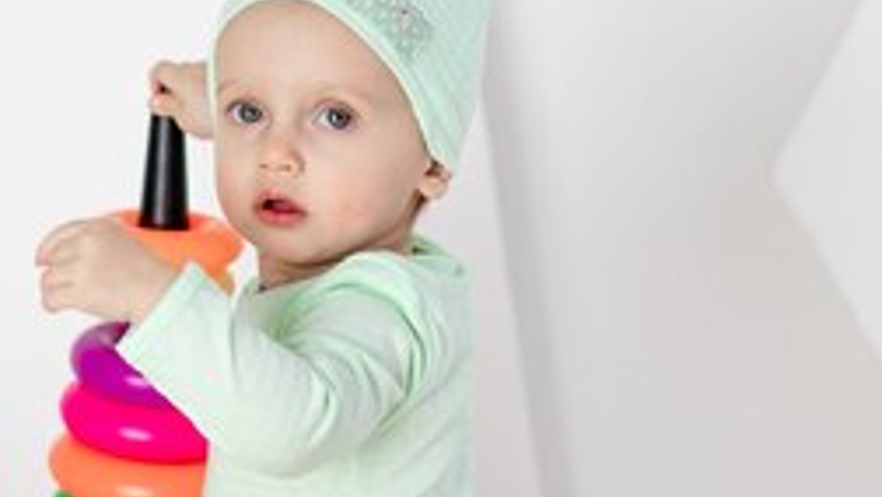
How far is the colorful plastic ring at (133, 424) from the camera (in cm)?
244.6
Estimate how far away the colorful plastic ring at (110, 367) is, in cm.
247.1
